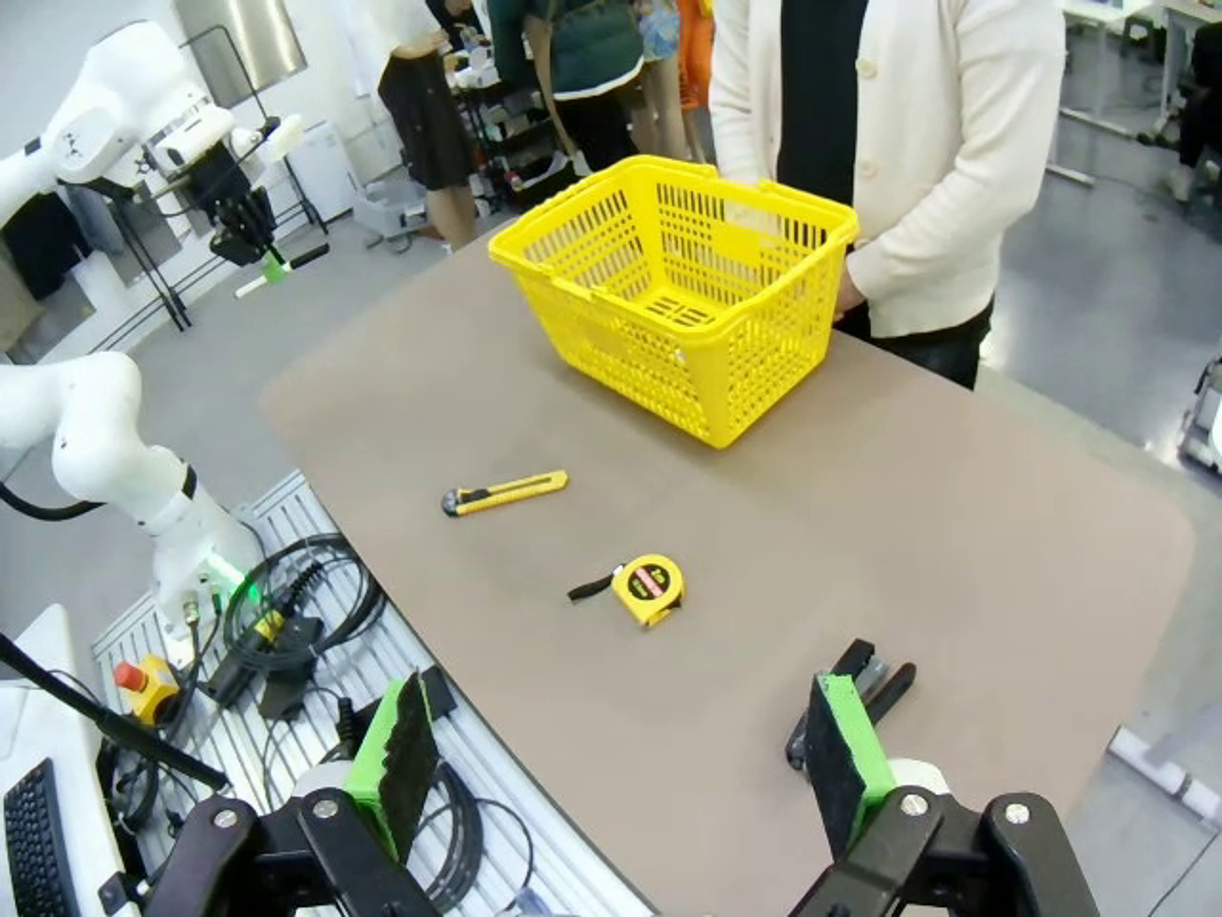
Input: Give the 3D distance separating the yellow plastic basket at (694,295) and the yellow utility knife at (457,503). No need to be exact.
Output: 42 cm.
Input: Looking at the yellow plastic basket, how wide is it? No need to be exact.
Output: 39 cm.
